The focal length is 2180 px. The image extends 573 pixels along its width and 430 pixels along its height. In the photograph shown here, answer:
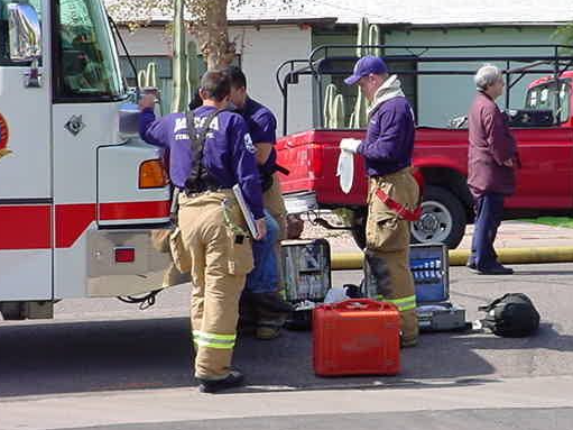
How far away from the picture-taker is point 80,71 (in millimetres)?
13511

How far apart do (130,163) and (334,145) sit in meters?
9.32

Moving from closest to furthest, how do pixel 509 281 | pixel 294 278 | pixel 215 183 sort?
pixel 215 183
pixel 294 278
pixel 509 281

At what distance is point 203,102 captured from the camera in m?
13.7

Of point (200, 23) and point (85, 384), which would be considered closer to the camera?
point (85, 384)

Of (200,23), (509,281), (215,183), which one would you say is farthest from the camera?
(200,23)

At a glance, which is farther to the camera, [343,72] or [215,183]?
[343,72]

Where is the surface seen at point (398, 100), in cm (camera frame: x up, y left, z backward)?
(78, -76, -1486)

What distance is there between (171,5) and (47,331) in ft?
69.2

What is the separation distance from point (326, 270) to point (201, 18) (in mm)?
18350

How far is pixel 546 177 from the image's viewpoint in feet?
76.9

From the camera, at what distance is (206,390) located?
13.1 metres

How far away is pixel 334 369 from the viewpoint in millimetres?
13611

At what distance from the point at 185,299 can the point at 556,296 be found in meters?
3.42

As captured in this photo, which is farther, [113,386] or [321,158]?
[321,158]

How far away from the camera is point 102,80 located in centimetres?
1363

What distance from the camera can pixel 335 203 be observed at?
903 inches

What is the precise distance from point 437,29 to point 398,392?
32696 mm

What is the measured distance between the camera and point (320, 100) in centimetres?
2407

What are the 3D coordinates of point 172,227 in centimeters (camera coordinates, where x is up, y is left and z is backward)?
(-8, 73, -1384)

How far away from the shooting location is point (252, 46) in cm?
4450

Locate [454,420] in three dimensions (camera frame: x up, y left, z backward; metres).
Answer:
(-1.09, -0.89, -11.56)

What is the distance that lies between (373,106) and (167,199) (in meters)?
1.95
